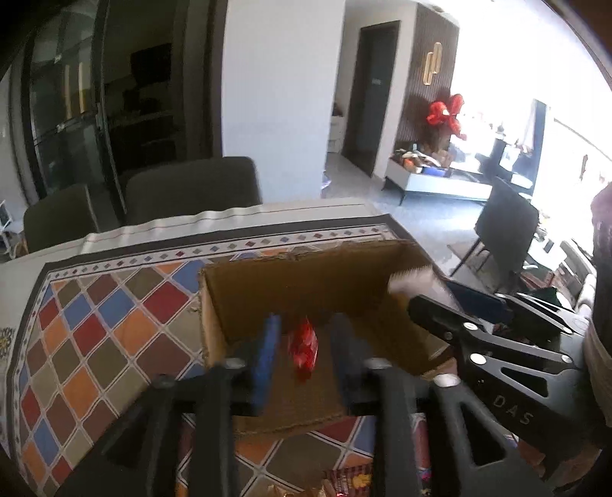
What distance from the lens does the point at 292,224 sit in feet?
1.73

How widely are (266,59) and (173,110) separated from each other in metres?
0.66

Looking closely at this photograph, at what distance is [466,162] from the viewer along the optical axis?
243.2 cm

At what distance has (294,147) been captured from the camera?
48.48 inches

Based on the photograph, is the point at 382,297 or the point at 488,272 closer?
the point at 382,297

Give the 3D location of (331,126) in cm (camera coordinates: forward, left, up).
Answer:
(303.8, -41.9, 195.3)

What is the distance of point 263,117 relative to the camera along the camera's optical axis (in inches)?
41.55

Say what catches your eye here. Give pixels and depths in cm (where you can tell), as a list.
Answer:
- colourful diamond tablecloth (96,325)
- open cardboard box (306,275): 24.3 cm
- red wrapped snack (303,350): 11.3 cm

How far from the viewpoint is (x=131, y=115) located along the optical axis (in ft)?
6.78

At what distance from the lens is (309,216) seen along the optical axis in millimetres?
561

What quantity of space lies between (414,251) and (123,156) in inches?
138.21

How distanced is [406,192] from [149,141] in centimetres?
316.2

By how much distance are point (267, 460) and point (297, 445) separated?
3.9 cm

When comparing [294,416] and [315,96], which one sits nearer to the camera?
[294,416]

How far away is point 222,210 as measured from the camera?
56.9cm

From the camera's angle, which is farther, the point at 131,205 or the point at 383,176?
the point at 383,176

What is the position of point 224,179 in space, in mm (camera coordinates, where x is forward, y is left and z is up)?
(550, 200, 205)

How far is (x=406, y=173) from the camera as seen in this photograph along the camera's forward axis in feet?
6.63
